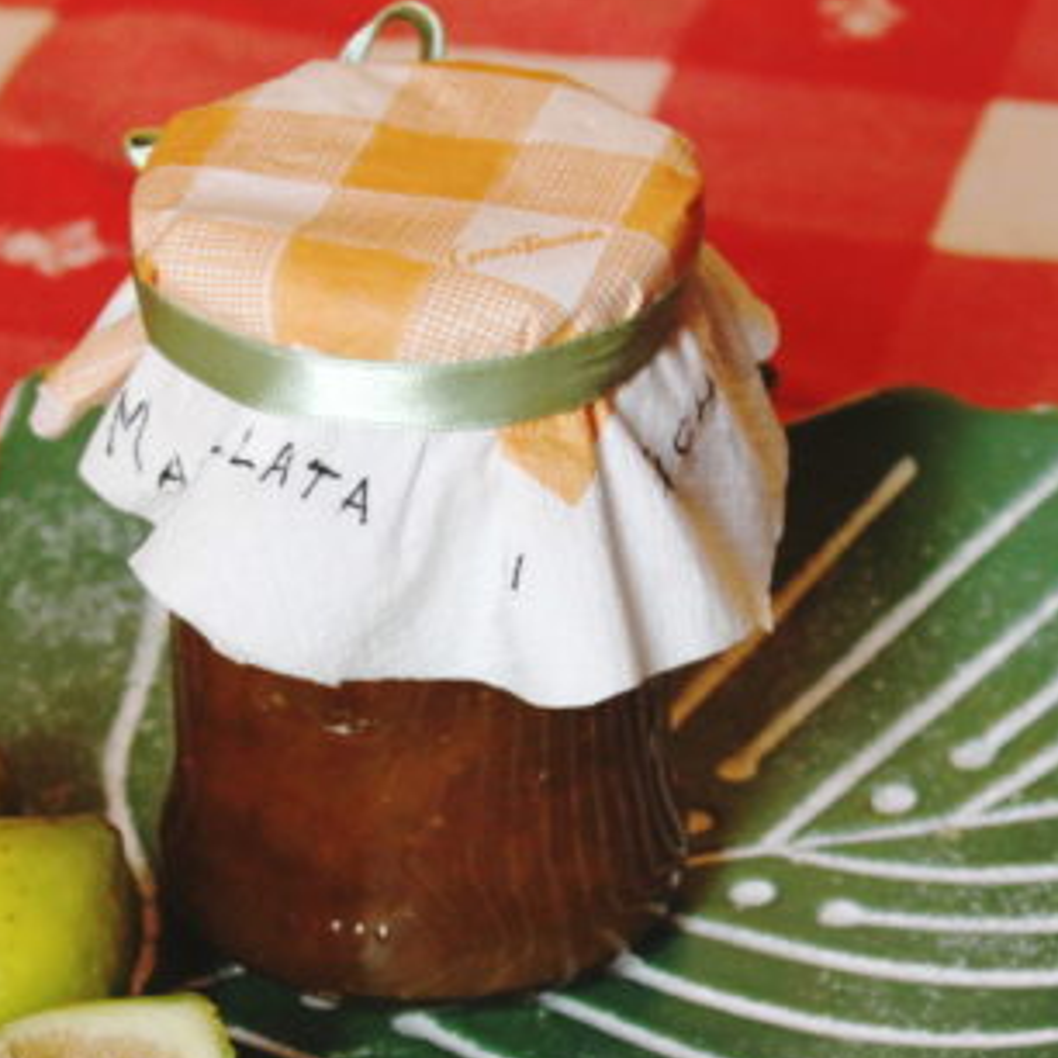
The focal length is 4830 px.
### How far is the glass jar at pixel (413, 831) from the point at (828, 682), in m?
The direct distance between the glass jar at pixel (413, 831) and the point at (828, 682) works out to 0.111 meters.

### Compute the depth of the orange checkered fabric cover in camera coordinates. Measure in m.
The distance between the lens and the orange checkered fabric cover is 0.660 meters.

### Estimate how far from the lens the glass jar at pixel (413, 831) is. Measure in m.
The distance from the camera to the glass jar at pixel (413, 831) is 0.698 meters.

### Give me the range from the camera to the point at (63, 720). Measure in m.
In this image, the depth of the point at (63, 720) is roughly 0.775 meters.

### Report the depth value at the point at (828, 682). Measure in m.
The z-distance from the camera to the point at (828, 682) is 0.786 meters.

### Find the distance between the point at (423, 748) and the camera. Measure in m.
The estimated depth of the point at (423, 748) from the camera is 0.690 meters.

### Let me know the depth of the point at (713, 1045). Measure in m.
The depth of the point at (713, 1045) is 0.713 meters.

